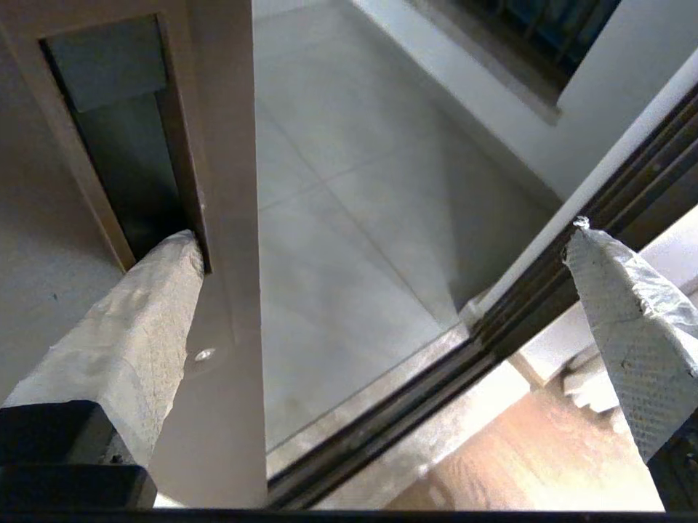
- what is distance of the point at (501, 317) to the camera
Report lengths in inches. Roughly is fine.
- 44 inches
- Give me the depth of the point at (461, 304). Report lengths in inches. Roughly is fine.
- 51 inches
- Tell me the distance from the viewpoint to the point at (424, 140). Report lengths in inches. Roughly is fine.
- 62 inches
- Are the camera and the point at (549, 360) separated by more than 90 inches?
- no
